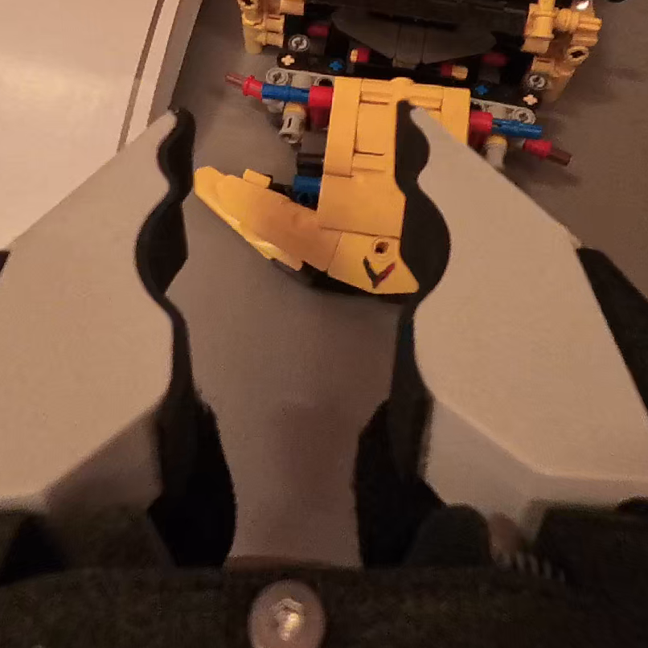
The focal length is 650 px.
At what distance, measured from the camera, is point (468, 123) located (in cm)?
17.9

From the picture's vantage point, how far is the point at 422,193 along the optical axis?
0.104m

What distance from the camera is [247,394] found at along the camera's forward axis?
0.199 metres

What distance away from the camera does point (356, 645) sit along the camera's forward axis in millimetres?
56

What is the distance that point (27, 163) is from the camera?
197mm

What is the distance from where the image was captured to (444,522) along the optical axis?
0.067 meters

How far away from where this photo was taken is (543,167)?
0.224 m

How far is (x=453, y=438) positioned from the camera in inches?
2.93

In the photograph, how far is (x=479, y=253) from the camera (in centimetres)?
9.3
